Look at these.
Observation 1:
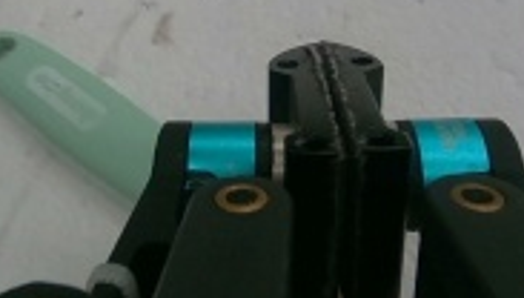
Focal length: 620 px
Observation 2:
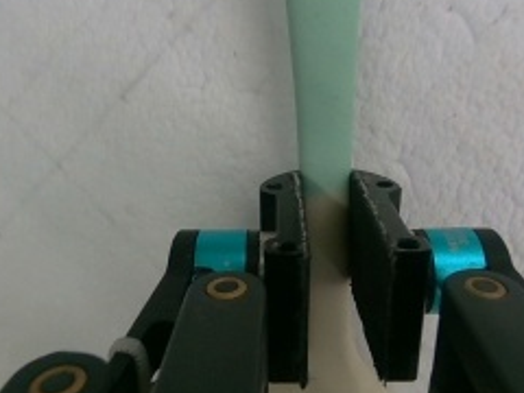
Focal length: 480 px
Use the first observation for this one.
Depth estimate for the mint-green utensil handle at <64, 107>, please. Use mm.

142 mm

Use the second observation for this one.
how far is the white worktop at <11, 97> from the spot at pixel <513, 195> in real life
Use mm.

129 mm

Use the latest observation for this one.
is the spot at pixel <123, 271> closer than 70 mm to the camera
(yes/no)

no

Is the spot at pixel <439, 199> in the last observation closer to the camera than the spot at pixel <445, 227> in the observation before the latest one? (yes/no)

no

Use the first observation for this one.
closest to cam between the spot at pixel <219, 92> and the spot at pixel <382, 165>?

the spot at pixel <382, 165>

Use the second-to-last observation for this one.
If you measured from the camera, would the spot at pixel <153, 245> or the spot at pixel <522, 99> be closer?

the spot at pixel <153, 245>

